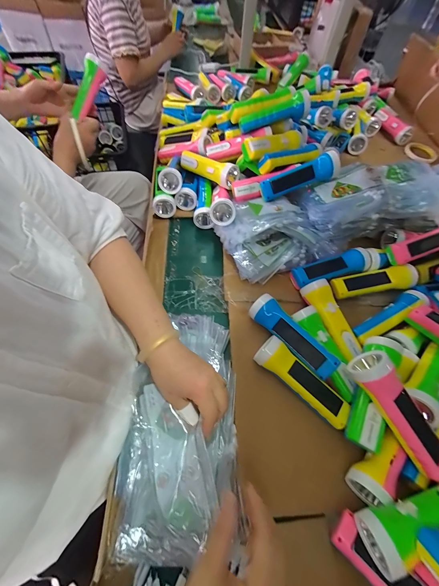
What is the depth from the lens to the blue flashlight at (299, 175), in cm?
51.3
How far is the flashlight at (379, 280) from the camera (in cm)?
47.3
